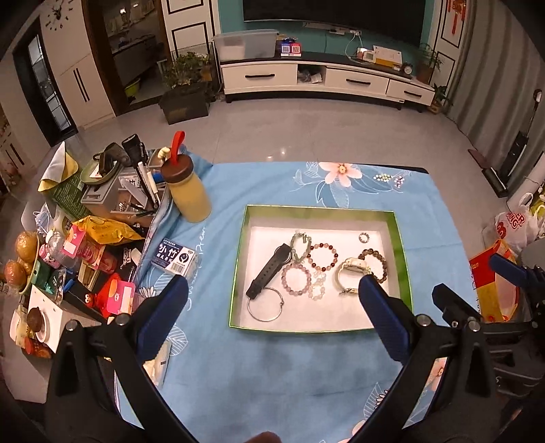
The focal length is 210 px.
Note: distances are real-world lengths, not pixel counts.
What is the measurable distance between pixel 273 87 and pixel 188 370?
5.890 ft

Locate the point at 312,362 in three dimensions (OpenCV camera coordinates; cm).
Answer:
(6.5, 23.5, 27.4)

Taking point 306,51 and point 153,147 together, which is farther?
point 306,51

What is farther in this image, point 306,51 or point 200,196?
point 306,51

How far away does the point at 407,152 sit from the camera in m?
1.25

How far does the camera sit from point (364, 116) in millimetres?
1494

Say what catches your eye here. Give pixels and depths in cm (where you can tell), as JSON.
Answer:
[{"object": "silver bangle", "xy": [264, 304]}, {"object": "black watch", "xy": [268, 271], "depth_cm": 33.2}, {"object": "shallow green box", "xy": [241, 258], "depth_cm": 32.8}, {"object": "white watch", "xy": [351, 271], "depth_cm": 35.5}, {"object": "brown lid", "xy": [177, 168], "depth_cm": 32.5}, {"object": "small ring", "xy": [364, 237]}]

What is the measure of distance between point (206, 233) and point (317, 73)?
5.639ft

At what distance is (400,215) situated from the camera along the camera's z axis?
1.388 feet

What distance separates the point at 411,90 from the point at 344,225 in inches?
76.70

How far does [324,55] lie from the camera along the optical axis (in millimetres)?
1386

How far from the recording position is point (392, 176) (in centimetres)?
49.4

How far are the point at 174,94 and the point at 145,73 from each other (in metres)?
1.93

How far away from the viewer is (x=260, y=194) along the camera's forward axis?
0.46m

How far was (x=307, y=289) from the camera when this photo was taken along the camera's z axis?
34.2 centimetres

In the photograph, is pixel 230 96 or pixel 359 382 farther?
pixel 230 96

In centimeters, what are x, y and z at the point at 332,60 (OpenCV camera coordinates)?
(49.0, -126.6, 130.6)

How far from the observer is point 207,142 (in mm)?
1297
